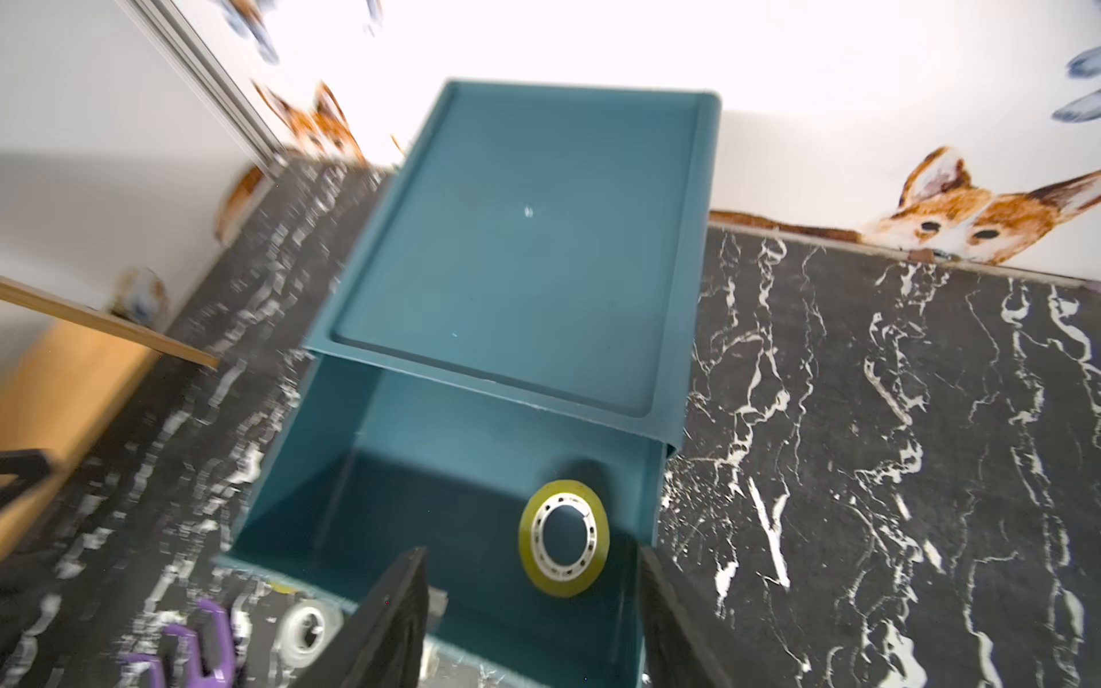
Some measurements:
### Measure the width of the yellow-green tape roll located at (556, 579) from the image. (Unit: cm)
4.6 cm.

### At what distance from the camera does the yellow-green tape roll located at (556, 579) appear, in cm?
18.9 cm.

